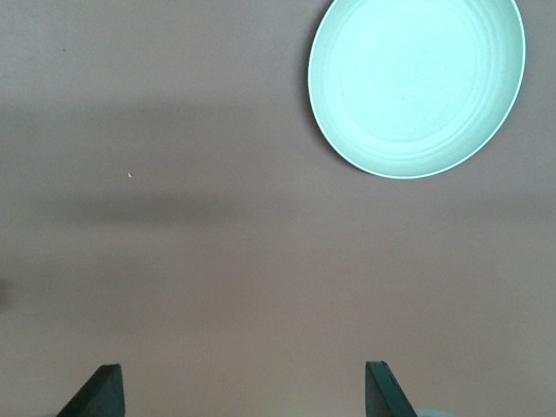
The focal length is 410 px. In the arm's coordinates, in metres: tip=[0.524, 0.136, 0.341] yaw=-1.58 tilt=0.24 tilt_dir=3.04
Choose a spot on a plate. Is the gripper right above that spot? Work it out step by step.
Plate: at (416, 65)
Spot straight below the gripper: (266, 171)
Gap right in the image ≈ 0.163 m
Gap up in the image ≈ 0.116 m
Image right, in the arm's axes = (cos(yaw), sin(yaw)) = (cos(-1.58), sin(-1.58)) = (-0.009, -1.000)
Image up, in the arm's axes = (-sin(yaw), cos(yaw)) = (1.000, -0.009)
Move = gap right × image right + gap up × image up = 0.163 × (-0.009, -1.000) + 0.116 × (1.000, -0.009) = (0.115, -0.164) m
New position = tip + move = (0.524, 0.136) + (0.115, -0.164) = (0.639, -0.028) m
Distance to move = √(0.115² + (-0.164)²) = 0.200 m
Lined up (within 0.02 m)? 0.200 ≥ 0.02, so no
